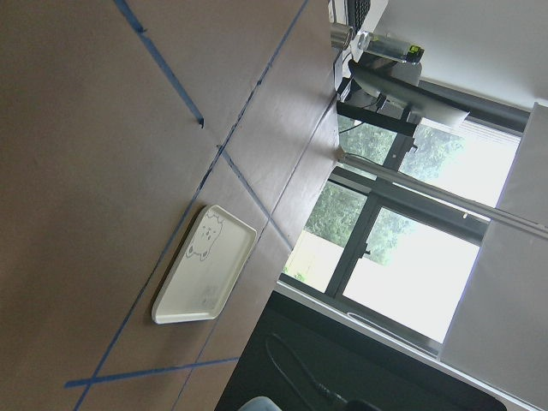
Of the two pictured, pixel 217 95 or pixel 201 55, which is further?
pixel 217 95

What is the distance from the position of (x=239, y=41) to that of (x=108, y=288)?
39.5 cm

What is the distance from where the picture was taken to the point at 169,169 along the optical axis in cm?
55.3

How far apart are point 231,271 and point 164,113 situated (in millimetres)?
510

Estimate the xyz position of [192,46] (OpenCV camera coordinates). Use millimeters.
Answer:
(-102, -200, 495)

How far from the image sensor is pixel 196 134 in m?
0.578

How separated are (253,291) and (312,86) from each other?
60.0 cm

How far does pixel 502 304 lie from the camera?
1975mm

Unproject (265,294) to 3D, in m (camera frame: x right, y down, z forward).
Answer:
(-0.028, 0.283, 1.304)

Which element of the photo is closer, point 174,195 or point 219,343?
point 174,195

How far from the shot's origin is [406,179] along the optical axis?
54.20 inches

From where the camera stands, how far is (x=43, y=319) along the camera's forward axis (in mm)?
448

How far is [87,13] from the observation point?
13.85 inches

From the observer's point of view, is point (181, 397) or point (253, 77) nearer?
point (253, 77)

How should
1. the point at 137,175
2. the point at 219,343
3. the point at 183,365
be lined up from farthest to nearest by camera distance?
the point at 219,343 > the point at 183,365 > the point at 137,175

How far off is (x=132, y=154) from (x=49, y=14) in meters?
0.179

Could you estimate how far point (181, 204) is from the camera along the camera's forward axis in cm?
61.7

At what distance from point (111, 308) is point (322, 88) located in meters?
0.717

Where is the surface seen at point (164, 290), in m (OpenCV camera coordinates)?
(-0.182, 0.138, 0.663)

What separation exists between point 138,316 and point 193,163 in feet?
0.850

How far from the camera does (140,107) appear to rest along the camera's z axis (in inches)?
17.95

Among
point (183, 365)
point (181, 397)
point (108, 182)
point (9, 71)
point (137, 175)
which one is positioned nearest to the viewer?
point (9, 71)

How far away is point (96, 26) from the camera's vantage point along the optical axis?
0.365 meters
